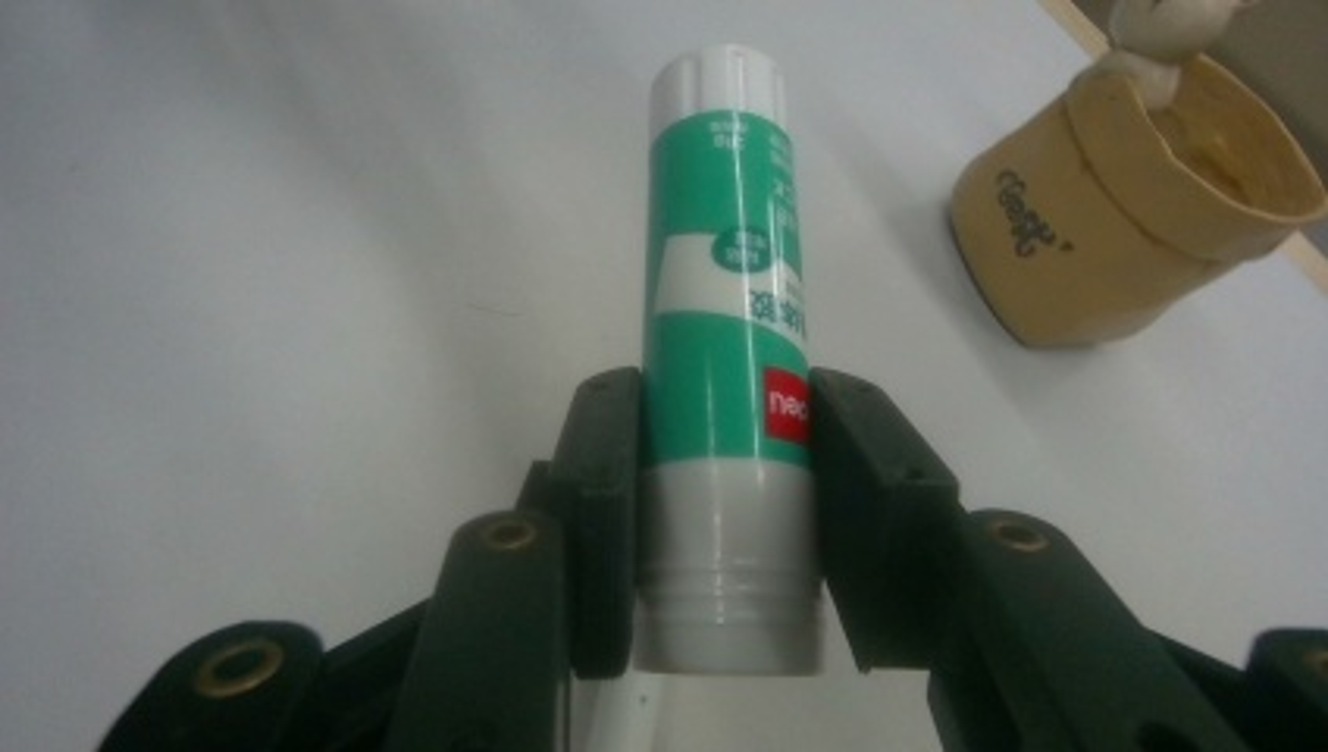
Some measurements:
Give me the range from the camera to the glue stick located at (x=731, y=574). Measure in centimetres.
Roughly 7.2 centimetres from the viewpoint.
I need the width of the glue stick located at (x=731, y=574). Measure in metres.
0.020 metres, roughly.
